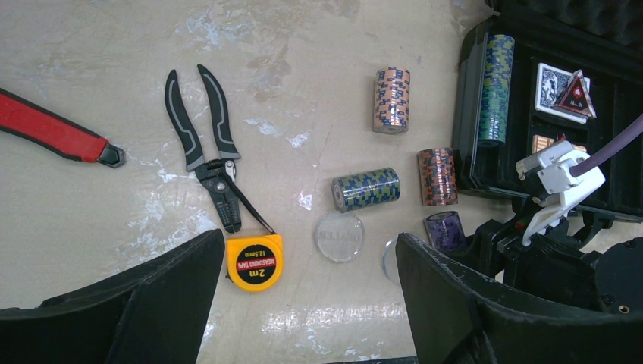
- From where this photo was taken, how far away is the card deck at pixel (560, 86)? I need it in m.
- Roughly 0.448 m from the viewpoint.
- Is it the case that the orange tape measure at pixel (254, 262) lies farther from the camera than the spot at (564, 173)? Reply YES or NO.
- YES
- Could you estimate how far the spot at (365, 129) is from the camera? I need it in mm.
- Estimated at 394 mm.
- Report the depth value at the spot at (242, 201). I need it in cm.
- Around 34.5 cm.
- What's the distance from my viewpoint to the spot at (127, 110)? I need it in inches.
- Around 12.8 in.
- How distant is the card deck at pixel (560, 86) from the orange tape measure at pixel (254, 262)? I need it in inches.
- Around 18.4 in.
